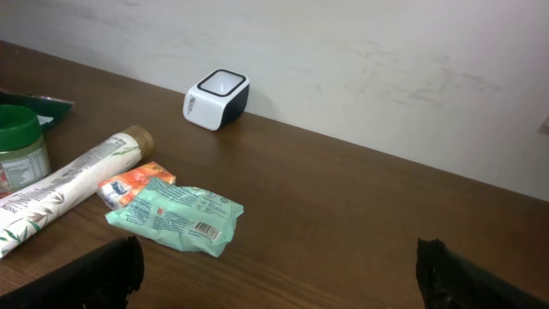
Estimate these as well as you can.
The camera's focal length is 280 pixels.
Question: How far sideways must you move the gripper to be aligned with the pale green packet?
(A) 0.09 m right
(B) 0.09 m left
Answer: (B)

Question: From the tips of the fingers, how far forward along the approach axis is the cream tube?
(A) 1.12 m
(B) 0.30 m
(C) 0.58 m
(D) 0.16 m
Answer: (D)

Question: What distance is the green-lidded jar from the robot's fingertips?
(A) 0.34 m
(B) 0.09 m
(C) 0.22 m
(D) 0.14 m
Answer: (A)

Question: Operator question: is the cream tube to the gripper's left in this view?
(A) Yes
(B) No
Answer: (A)

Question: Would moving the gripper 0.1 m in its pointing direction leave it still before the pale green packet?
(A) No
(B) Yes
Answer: (B)

